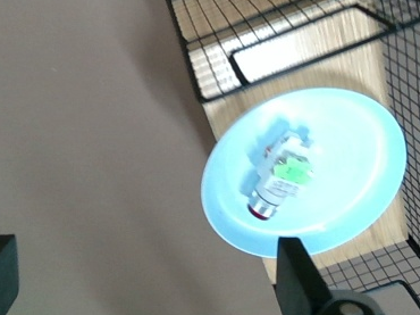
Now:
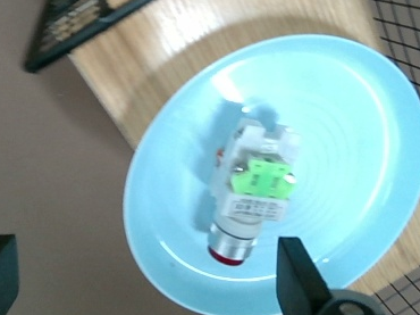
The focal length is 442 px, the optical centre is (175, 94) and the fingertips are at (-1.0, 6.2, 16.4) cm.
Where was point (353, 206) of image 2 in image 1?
[346, 198]
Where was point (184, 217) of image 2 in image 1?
[235, 184]
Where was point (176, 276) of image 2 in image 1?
[221, 220]
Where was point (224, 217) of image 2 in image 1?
[264, 189]
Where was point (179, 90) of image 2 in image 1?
[254, 108]
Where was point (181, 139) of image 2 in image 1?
[246, 136]
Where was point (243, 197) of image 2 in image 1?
[279, 179]
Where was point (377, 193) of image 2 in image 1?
[364, 193]
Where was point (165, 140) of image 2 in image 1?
[236, 135]
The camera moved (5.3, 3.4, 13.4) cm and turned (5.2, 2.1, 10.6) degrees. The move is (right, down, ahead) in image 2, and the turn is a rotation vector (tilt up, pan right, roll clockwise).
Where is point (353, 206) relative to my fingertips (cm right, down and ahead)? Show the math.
Same point in image 1: (346, 198)
Lens distortion: small
With the camera's turn undone = (346, 198) rotated by (-5.2, -2.1, -10.6) degrees = (351, 207)
Disparity in x = 351 − 353 = -2 px, too small to triangulate
Depth by eye ≈ 28.7 cm
Right of the camera = (x − centre x) × depth ÷ focal length = (353 − 175) × 28.7 ÷ 442 = 11.6 cm
Down from the camera = (y − centre y) × depth ÷ focal length = (206 − 94) × 28.7 ÷ 442 = 7.3 cm
From the fingertips = (right, down, depth) − fingertips = (11.6, 7.3, 28.7) − (-1.0, 6.2, 16.4) = (12.6, 1.1, 12.3) cm
Between the fingers? no
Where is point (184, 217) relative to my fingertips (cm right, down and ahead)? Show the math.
Same point in image 1: (235, 184)
Lens distortion: small
With the camera's turn undone = (235, 184) rotated by (-5.2, -2.1, -10.6) degrees = (239, 214)
Disparity in x = 239 − 184 = 55 px
Pixels from centre = 239 − 175 = 64 px
Depth = (focal length × move right − pixels from centre × move ahead) ÷ disparity = (442 × 5.3 − 64 × 13.4) ÷ 55 = (2342.6 − 857.6) ÷ 55 = 1485 ÷ 55 = 27.0 cm
Right of the camera = (x − centre x) × depth ÷ focal length = (184 − 175) × 27.0 ÷ 442 = 0.5 cm
Down from the camera = (y − centre y) × depth ÷ focal length = (217 − 94) × 27.0 ÷ 442 = 7.5 cm
From the fingertips = (right, down, depth) − fingertips = (0.5, 7.5, 27.0) − (-1.0, 6.2, 16.4) = (1.5, 1.3, 10.6) cm
Between the fingers? no
